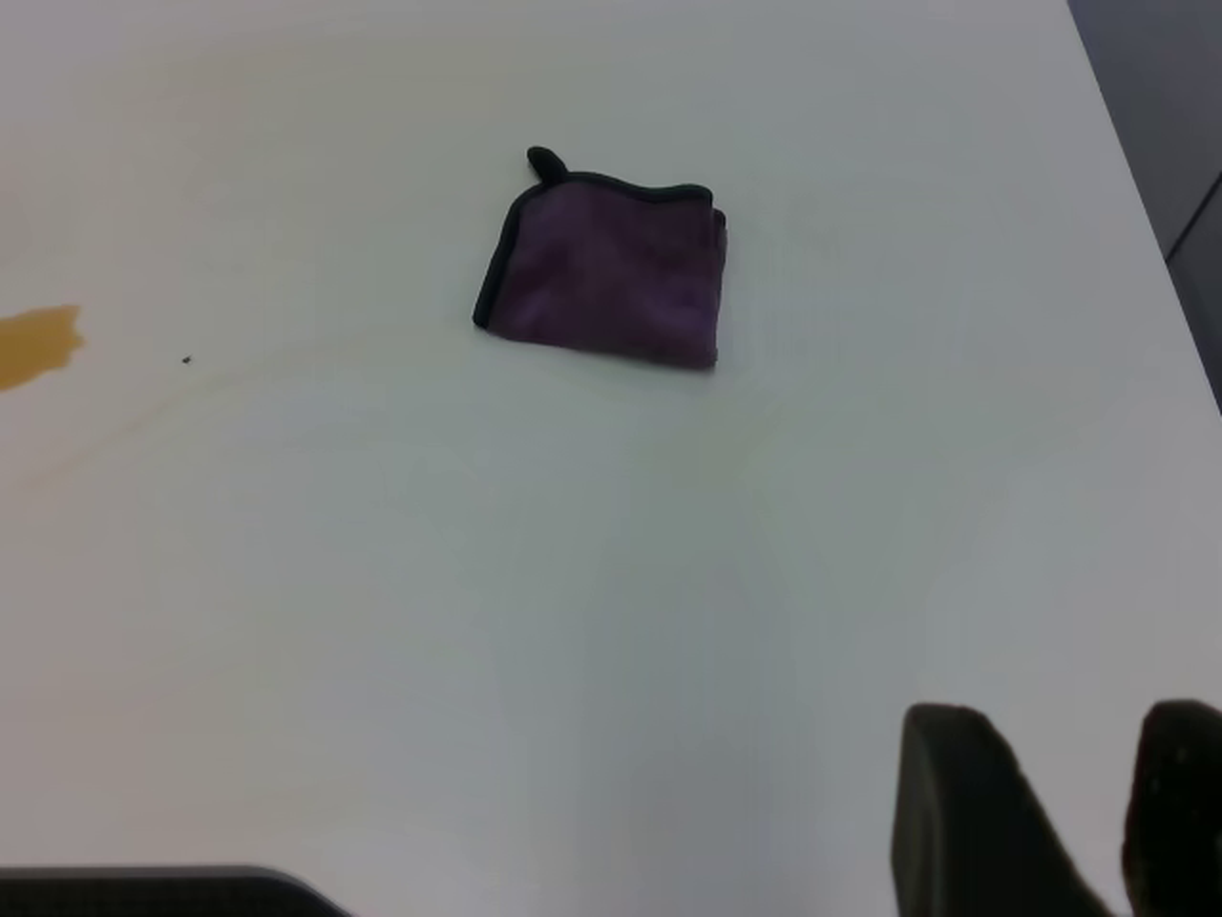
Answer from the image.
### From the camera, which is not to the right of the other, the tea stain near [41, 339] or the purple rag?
the tea stain

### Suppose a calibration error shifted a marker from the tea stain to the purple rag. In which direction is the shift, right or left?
right

